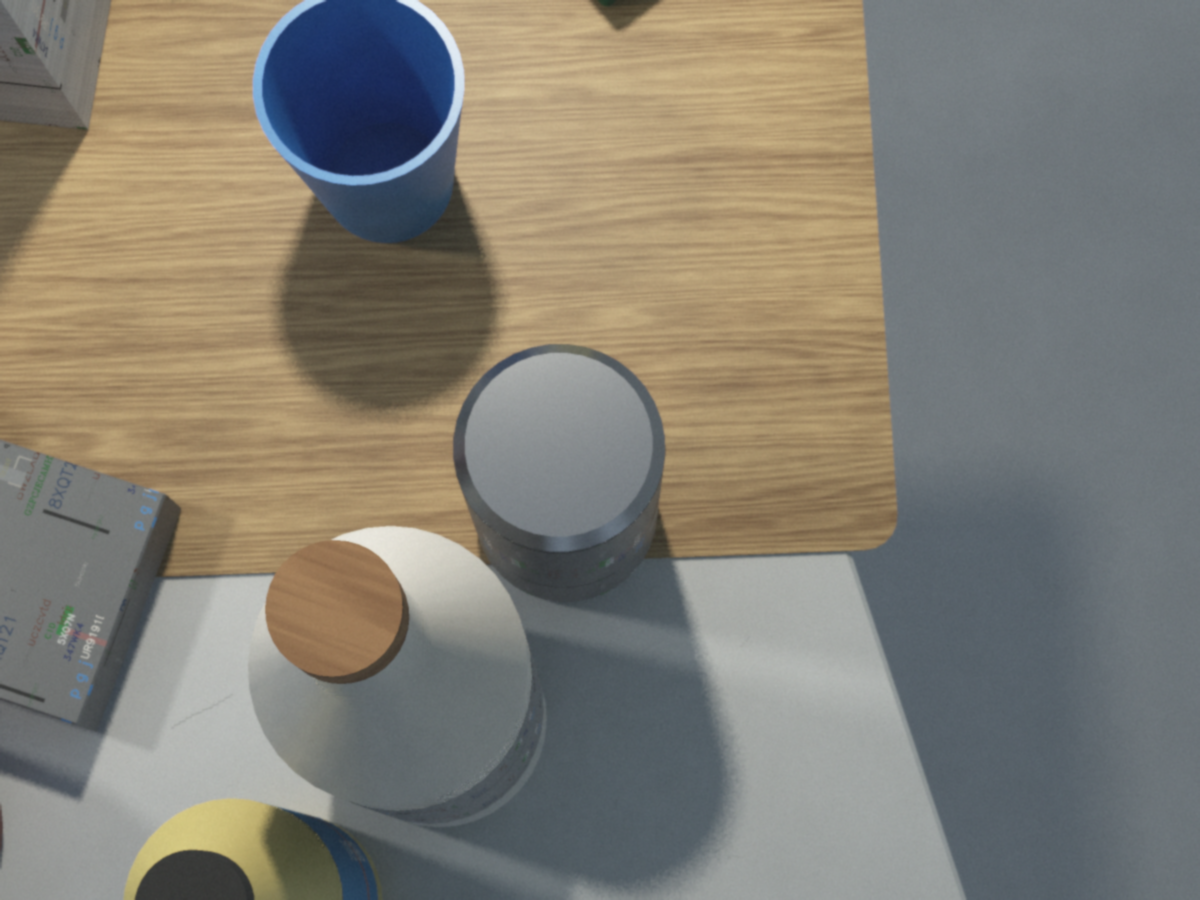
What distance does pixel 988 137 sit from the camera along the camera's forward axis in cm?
178.1

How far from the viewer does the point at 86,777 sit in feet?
2.456

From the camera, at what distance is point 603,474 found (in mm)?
644

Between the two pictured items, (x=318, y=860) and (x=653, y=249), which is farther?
(x=653, y=249)

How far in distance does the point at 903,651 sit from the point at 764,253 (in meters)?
0.953

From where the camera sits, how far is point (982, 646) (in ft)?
5.549

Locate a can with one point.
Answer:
(561,470)

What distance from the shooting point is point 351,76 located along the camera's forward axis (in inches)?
29.74

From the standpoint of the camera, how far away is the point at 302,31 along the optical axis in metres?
0.713

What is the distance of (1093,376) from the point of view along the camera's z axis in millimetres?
1738

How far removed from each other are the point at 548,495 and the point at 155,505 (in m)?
0.169

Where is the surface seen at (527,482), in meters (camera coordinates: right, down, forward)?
(-0.022, 0.010, 0.644)

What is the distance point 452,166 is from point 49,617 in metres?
0.212

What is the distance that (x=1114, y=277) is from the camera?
1.755m

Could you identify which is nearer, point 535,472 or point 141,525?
point 535,472

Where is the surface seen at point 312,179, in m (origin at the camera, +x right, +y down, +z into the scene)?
(-0.096, -0.090, 0.700)

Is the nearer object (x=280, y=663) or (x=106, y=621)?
(x=280, y=663)

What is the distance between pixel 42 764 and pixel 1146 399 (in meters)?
1.190
